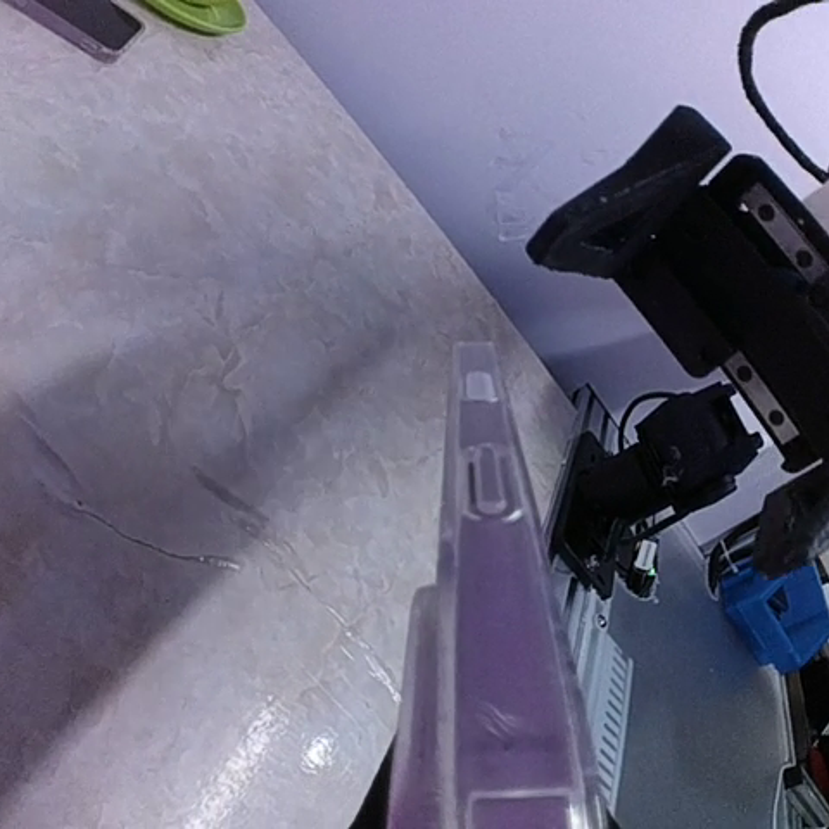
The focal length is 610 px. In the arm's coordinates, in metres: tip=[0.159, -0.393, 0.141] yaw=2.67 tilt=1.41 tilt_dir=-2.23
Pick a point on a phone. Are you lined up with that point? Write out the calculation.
Phone: at (99, 26)
Going straight down, the gripper lands at: (164, 791)
Offset right in the picture ≈ -0.244 m
Offset up in the picture ≈ 0.353 m
Picture right, in the arm's axes = (cos(yaw), sin(yaw)) = (cos(2.67), sin(2.67)) = (-0.891, 0.454)
Picture up, in the arm's axes = (-sin(yaw), cos(yaw)) = (-0.454, -0.891)
Move = offset right · picture right + offset up · picture up = -0.244 · (-0.891, 0.454) + 0.353 · (-0.454, -0.891) = (0.057, -0.425) m
New position = tip + move = (0.159, -0.393) + (0.057, -0.425) = (0.216, -0.818) m
Distance to move = √(0.057² + (-0.425)²) = 0.429 m
Lined up (within 0.02 m)? 0.429 ≥ 0.02, so no
